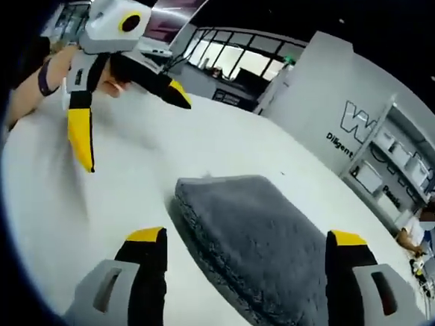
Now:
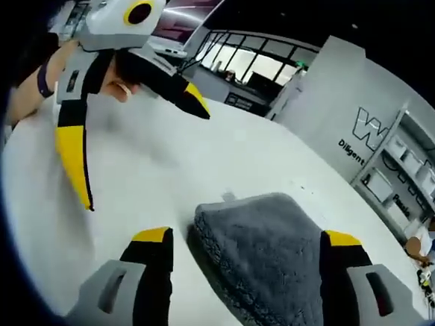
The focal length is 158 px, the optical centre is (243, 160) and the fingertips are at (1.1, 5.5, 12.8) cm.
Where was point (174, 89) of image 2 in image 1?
[160, 85]
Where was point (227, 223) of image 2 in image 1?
[207, 197]
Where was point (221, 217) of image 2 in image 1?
[200, 191]
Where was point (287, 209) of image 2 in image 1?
[266, 191]
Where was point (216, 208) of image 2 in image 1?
[195, 183]
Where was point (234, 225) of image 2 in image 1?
[214, 200]
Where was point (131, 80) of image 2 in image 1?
[123, 79]
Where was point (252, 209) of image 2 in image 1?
[231, 187]
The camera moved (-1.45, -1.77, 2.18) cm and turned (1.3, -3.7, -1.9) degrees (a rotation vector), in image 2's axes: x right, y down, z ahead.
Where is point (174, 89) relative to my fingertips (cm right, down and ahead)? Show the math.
Match in image 1: (160, 85)
Lens distortion: too large to triangulate
Estimated depth ≈ 16.3 cm
Right of the camera ≈ -8.2 cm
Down from the camera ≈ -8.5 cm
From the fingertips = (right, down, depth) - fingertips = (-8.2, -8.5, 16.3) - (1.1, 5.5, 12.8) = (-9.3, -14.0, 3.5) cm
Would the fingertips close on that exact spot? no
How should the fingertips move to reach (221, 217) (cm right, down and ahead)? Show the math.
Match in image 1: (200, 191)
Lens distortion: too large to triangulate
Estimated depth ≈ 13.6 cm
Right of the camera ≈ -2.0 cm
Down from the camera ≈ 5.2 cm
From the fingertips = (right, down, depth) - fingertips = (-2.0, 5.2, 13.6) - (1.1, 5.5, 12.8) = (-3.1, -0.3, 0.8) cm
Would the fingertips close on that exact spot? maybe
